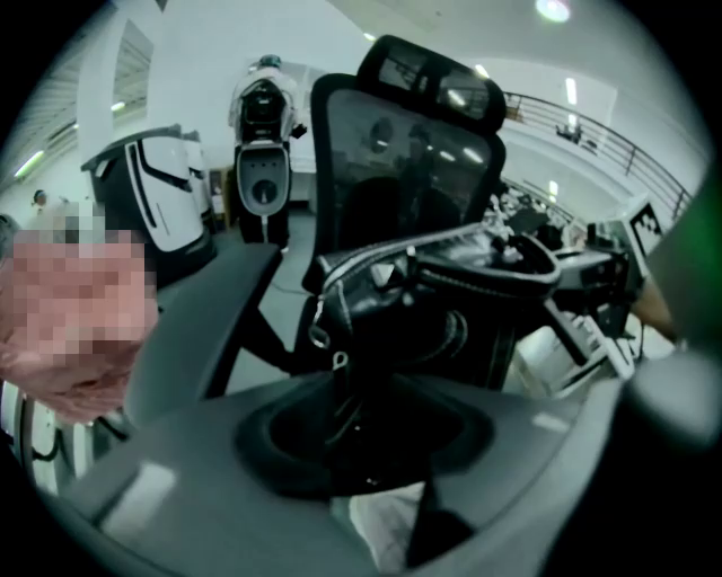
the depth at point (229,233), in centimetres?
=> I'd say 141.3 cm.
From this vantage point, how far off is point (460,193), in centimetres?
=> Point (460,193) sits about 37.3 cm away.
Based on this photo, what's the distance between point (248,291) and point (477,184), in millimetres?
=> Around 554 mm, point to point.
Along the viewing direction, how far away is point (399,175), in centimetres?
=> 33.4 cm or so.
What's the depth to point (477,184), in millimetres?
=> Maybe 366 mm.
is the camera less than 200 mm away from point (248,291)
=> Yes.
